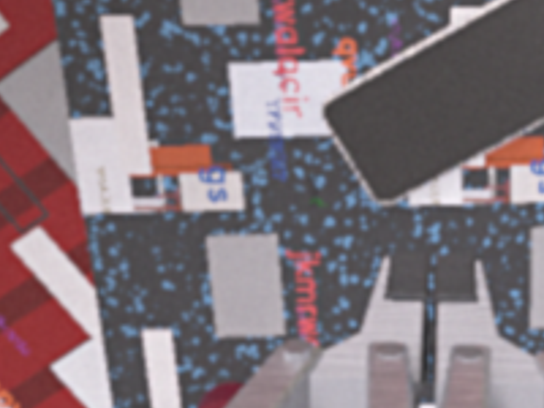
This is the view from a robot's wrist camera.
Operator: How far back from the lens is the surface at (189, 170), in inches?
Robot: 19.9
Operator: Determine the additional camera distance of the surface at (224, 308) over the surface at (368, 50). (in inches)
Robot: 3.1
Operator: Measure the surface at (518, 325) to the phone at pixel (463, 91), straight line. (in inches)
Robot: 6.2
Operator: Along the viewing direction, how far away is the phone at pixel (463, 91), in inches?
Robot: 17.6
